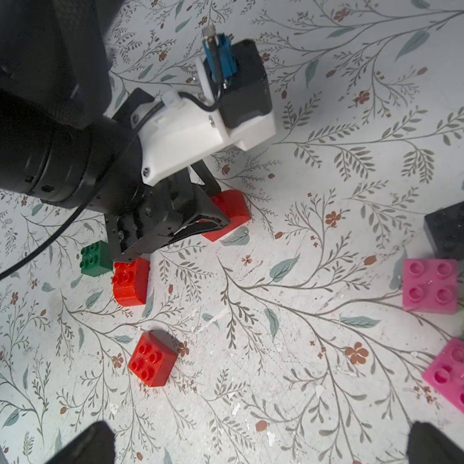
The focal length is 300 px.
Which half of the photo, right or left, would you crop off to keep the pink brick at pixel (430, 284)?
left

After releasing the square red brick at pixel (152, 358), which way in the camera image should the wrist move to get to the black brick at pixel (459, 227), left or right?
right

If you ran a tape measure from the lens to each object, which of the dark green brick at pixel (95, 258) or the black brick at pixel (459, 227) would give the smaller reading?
the black brick

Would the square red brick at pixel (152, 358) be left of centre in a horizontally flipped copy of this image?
no

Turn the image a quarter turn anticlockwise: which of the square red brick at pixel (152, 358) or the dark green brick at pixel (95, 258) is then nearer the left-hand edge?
the dark green brick

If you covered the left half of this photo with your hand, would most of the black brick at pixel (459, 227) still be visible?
yes

